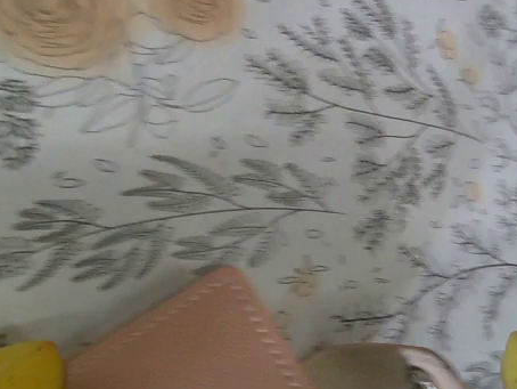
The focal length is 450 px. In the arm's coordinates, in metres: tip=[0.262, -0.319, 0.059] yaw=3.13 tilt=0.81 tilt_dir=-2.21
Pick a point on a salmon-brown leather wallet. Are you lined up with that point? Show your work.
Salmon-brown leather wallet: at (198, 383)
Spot straight below the gripper: (236, 345)
Error right in the image ~ -0.009 m
Error up in the image ~ -0.008 m
Image right, in the arm's axes = (cos(yaw), sin(yaw)) = (cos(3.13), sin(3.13)) = (-1.000, 0.012)
Image up, in the arm's axes = (-sin(yaw), cos(yaw)) = (-0.012, -1.000)
Move = error right * image right + error up * image up = -0.009 * (-1.000, 0.012) + (-0.008) * (-0.012, -1.000) = (0.009, 0.008) m
Goal = tip + move = (0.262, -0.319) + (0.009, 0.008) = (0.271, -0.311) m
Length of the move = sqrt(0.009**2 + 0.008**2) = 0.012 m
Lined up (within 0.02 m)? 0.012 < 0.02, so yes
